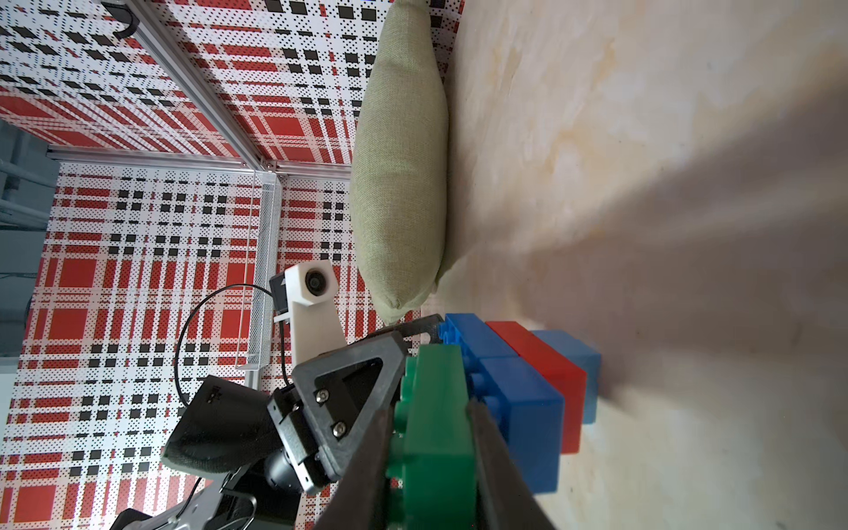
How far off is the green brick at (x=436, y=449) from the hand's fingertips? approx 28 millimeters
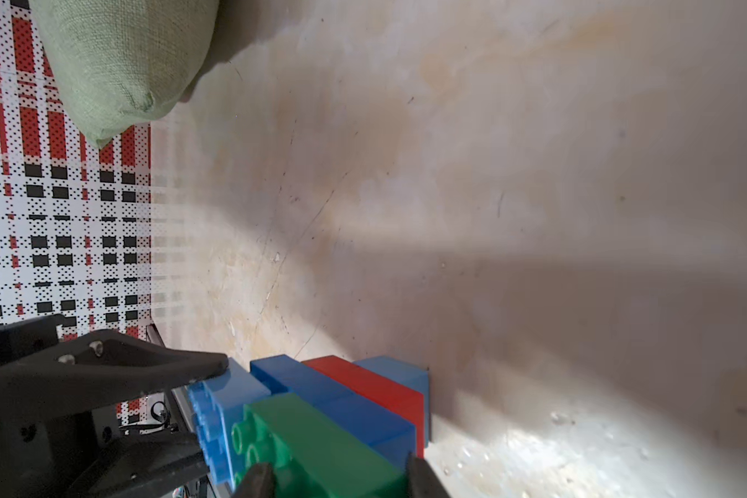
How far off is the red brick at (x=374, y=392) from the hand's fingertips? approx 48 millimeters
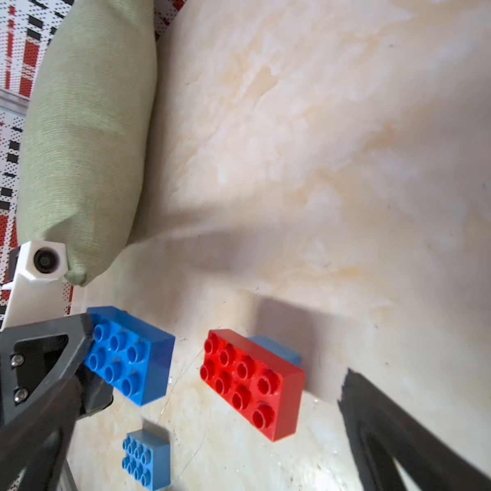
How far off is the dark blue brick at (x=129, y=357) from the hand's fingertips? approx 64 millimeters
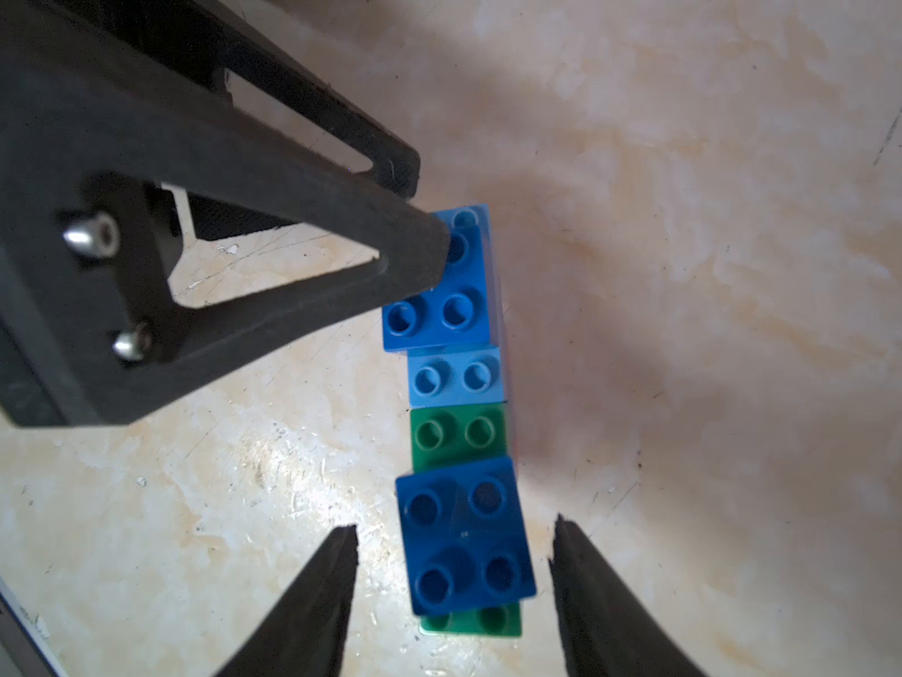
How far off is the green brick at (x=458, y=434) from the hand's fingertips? approx 29 millimeters
